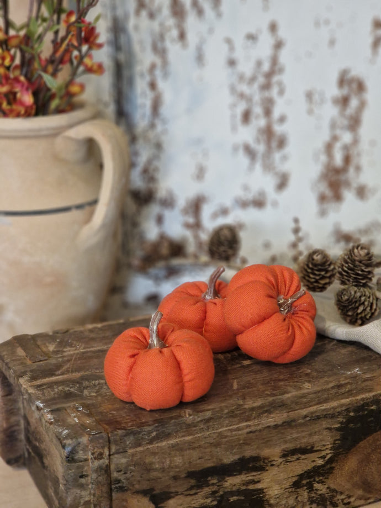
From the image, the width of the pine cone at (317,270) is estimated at 3.4 centimeters.
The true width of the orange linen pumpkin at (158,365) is 8.1 centimeters.
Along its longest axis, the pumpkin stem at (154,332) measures 2.8 centimeters.
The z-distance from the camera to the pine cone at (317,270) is 85.0 centimeters.
